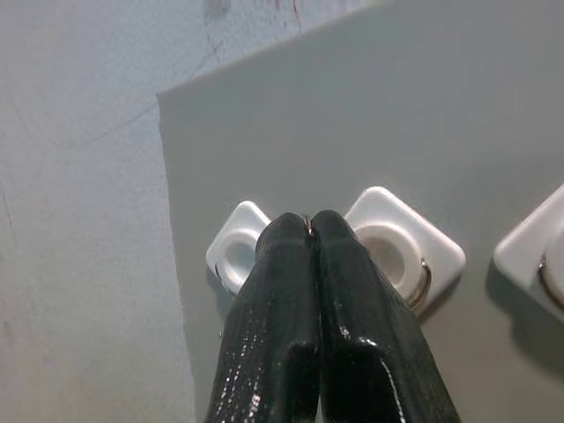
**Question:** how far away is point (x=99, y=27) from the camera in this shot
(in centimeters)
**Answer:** 21.1 centimeters

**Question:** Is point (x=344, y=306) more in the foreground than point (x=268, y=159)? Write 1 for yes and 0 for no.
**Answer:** 1

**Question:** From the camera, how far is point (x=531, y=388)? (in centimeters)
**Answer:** 10.5 centimeters

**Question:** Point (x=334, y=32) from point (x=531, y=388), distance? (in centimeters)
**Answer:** 13.1 centimeters

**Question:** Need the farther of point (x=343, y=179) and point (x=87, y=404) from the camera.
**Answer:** point (x=87, y=404)

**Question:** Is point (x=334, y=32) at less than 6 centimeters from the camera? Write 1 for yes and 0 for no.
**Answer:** 0

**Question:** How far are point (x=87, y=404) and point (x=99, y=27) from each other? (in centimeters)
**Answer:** 24.7 centimeters

